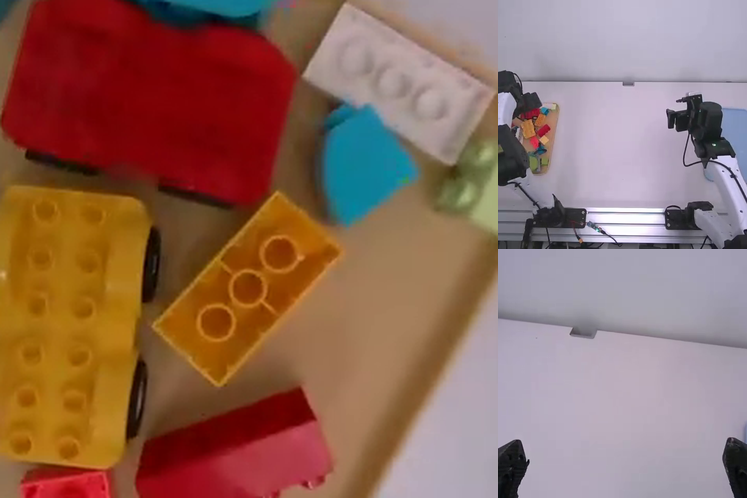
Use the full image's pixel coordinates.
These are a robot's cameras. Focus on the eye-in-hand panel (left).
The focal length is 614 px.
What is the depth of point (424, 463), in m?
0.239
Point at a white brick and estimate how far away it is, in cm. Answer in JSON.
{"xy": [398, 84], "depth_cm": 22.7}
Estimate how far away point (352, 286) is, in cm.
23.7
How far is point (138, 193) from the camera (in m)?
0.234
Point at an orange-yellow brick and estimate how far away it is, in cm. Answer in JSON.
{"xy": [247, 289], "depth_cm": 21.5}
